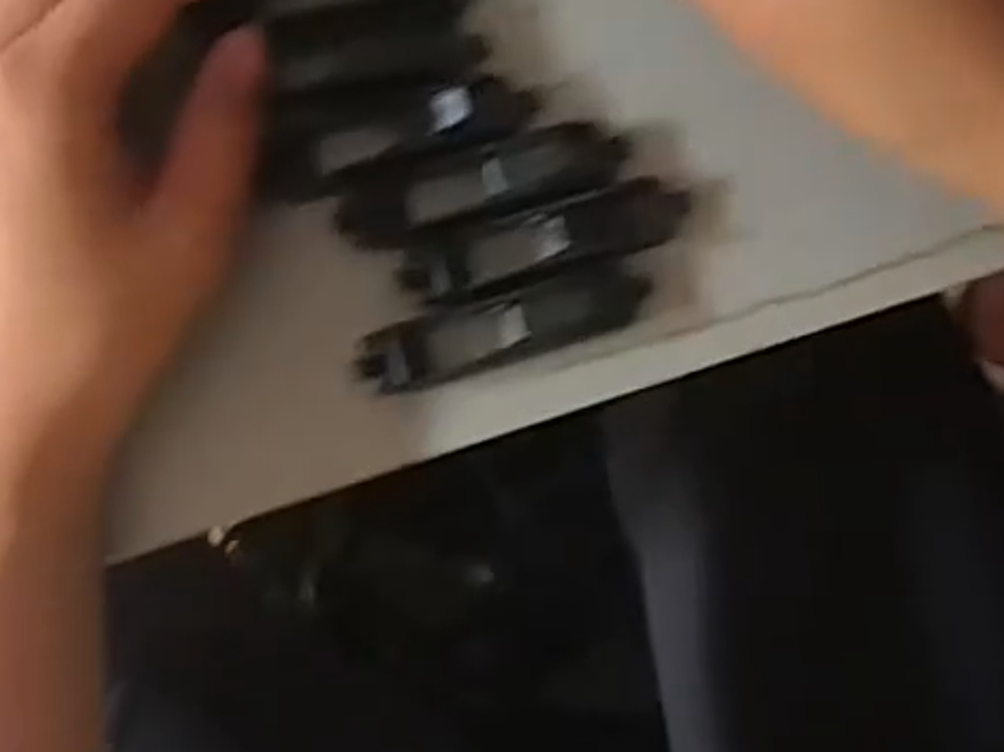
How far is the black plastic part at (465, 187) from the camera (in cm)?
30.8
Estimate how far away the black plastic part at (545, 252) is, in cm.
30.8
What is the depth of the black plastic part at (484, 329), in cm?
30.8
